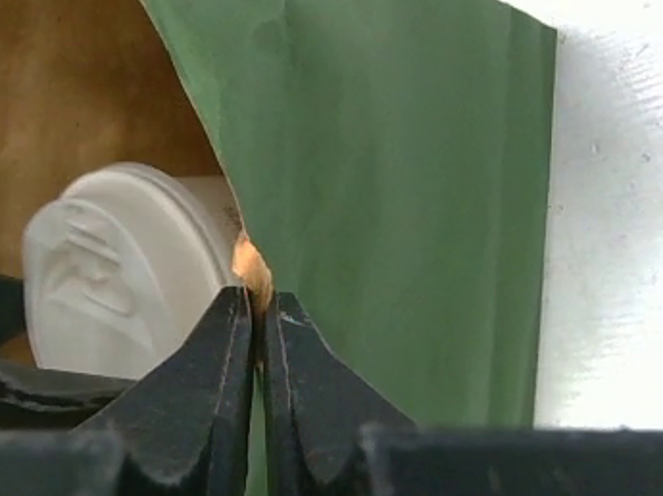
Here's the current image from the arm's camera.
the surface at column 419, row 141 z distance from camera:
232 mm
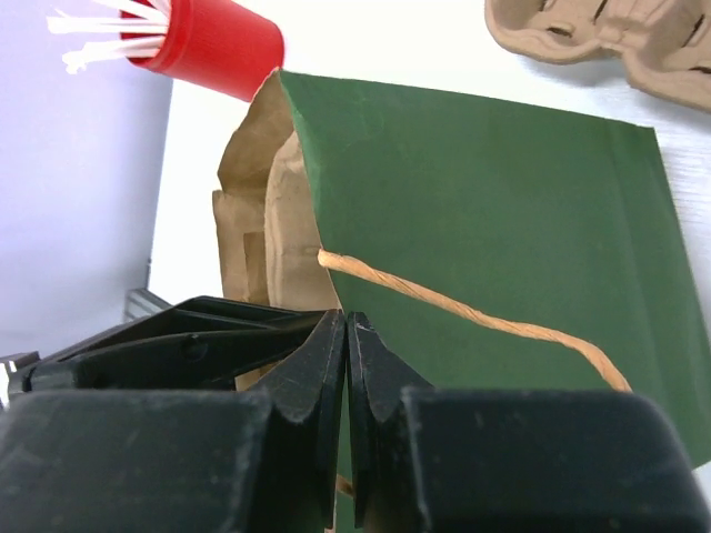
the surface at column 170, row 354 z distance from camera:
136 mm
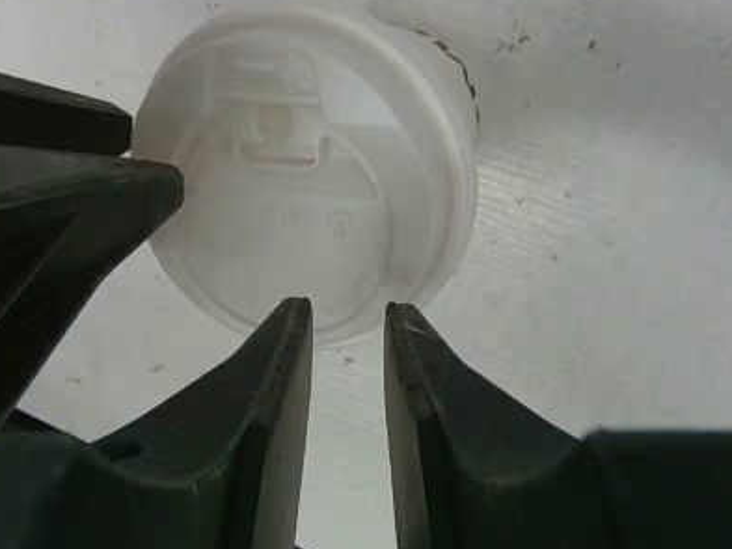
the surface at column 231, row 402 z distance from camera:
91 mm
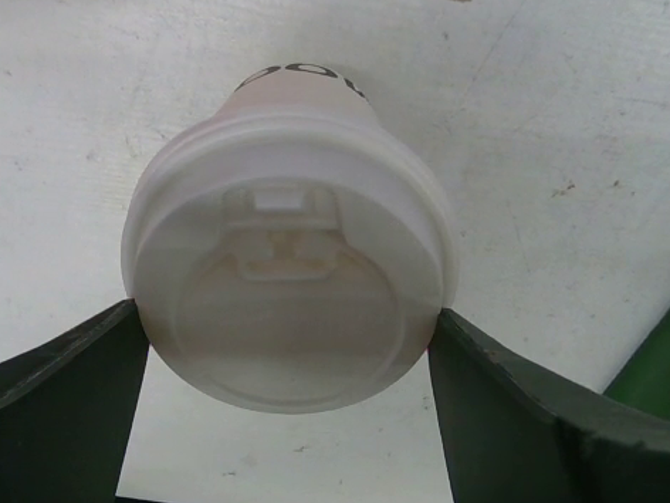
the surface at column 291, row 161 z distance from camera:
121 mm
